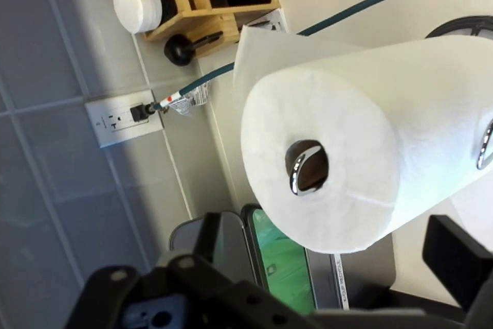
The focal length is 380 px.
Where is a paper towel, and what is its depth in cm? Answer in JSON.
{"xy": [395, 103], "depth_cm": 22.8}
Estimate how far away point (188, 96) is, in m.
0.552
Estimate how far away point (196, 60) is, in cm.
68.7
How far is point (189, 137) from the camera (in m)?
0.686
